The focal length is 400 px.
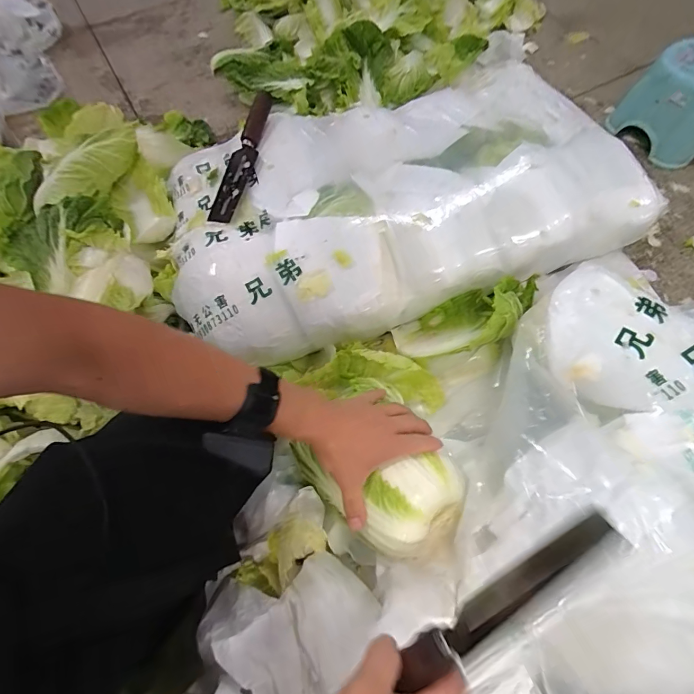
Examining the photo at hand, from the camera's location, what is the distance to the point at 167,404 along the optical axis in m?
0.353

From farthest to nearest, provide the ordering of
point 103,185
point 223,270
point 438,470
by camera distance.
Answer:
point 103,185
point 223,270
point 438,470

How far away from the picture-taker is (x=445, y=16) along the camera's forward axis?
113.4 centimetres

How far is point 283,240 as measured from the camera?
60.3 centimetres

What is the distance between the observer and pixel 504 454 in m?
0.508

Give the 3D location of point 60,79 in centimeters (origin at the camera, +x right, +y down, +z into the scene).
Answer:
(-79.1, -73.9, 110.1)

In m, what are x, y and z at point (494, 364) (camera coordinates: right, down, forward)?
(0.235, 0.028, 0.636)

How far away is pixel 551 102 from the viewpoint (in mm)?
710

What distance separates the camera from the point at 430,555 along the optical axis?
51.4 centimetres

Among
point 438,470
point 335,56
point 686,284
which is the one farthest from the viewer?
point 335,56

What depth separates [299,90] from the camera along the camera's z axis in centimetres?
110.7

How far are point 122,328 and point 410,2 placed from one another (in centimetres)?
123.2

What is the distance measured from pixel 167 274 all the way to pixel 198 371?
38.1 cm

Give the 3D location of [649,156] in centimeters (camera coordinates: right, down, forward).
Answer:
(73.5, -46.3, 97.1)

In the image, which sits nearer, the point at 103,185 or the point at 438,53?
the point at 103,185

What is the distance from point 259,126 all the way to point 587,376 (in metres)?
0.625

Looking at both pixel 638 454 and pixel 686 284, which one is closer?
pixel 638 454

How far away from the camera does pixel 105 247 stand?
0.656 metres

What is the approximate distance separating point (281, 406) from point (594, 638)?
383 mm

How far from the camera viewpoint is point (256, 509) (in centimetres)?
56.6

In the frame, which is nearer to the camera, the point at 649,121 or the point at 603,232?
the point at 603,232

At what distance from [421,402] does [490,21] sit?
120.8 cm

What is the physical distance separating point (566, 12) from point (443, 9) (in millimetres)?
394
